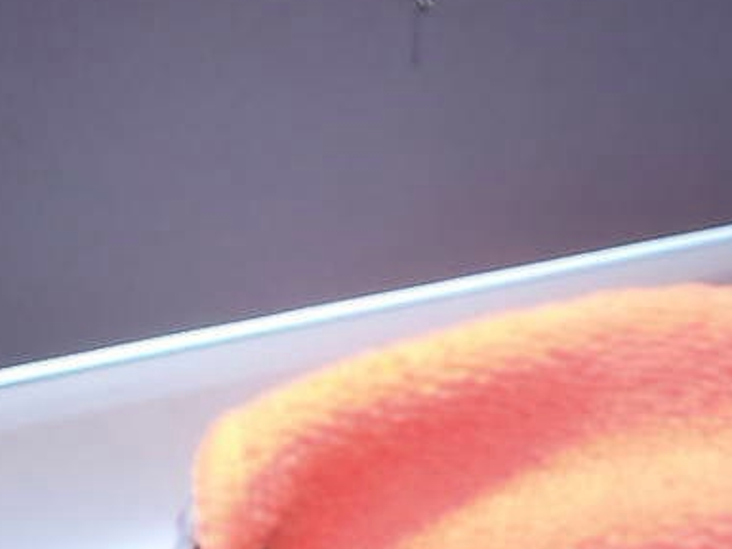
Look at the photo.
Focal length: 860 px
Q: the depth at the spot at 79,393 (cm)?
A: I'd estimate 49.5 centimetres.
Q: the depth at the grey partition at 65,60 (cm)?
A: I'd estimate 38.1 centimetres.
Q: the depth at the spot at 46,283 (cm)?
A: I'd estimate 45.0 centimetres.
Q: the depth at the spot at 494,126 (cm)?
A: I'd estimate 50.4 centimetres.
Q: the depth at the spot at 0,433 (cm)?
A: I'd estimate 46.8 centimetres.
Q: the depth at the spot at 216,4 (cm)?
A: I'd estimate 39.4 centimetres.
